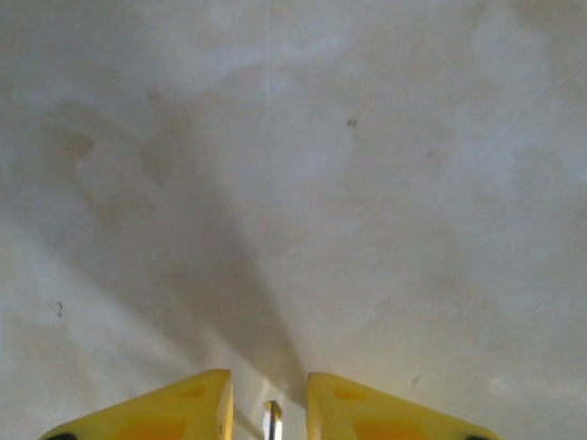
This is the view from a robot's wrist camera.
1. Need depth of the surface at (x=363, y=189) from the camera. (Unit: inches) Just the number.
3.3
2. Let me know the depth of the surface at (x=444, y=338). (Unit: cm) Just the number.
8.6
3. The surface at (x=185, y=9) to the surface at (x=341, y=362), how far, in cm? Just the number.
7.9
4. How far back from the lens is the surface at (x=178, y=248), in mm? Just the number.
93
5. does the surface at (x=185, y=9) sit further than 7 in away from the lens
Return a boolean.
False
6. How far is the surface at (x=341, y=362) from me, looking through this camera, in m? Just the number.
0.091
